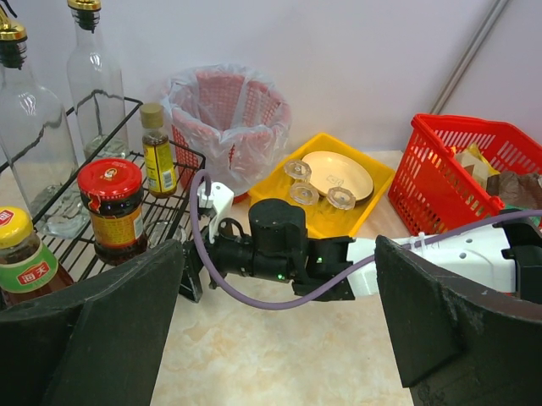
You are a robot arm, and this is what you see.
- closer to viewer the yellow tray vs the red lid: the red lid
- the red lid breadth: 66 millimetres
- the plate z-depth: 922 millimetres
